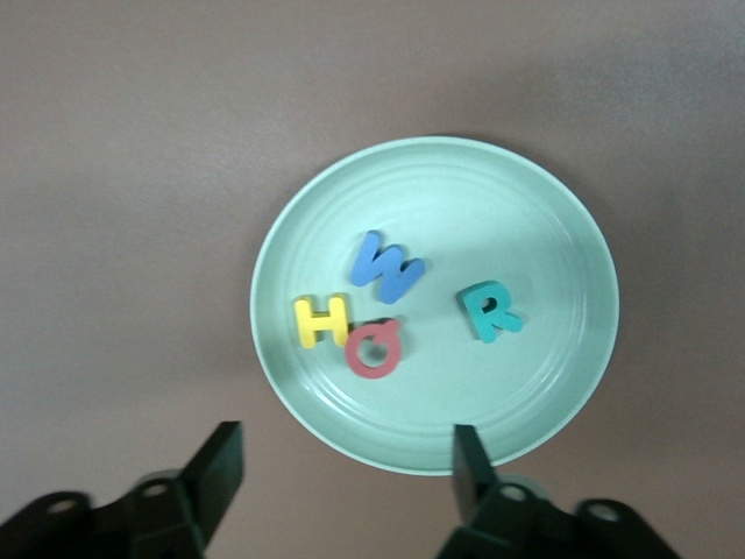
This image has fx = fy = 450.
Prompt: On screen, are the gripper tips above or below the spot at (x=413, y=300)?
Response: Below.

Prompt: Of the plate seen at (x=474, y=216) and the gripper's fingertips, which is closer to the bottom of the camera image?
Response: The gripper's fingertips.

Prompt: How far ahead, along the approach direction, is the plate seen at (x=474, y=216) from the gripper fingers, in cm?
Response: 9.1 centimetres.

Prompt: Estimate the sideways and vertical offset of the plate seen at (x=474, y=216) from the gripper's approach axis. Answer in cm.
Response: 6.4 centimetres to the right; 9.2 centimetres up.

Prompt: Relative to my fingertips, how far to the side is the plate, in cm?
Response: 6.4 centimetres to the right.

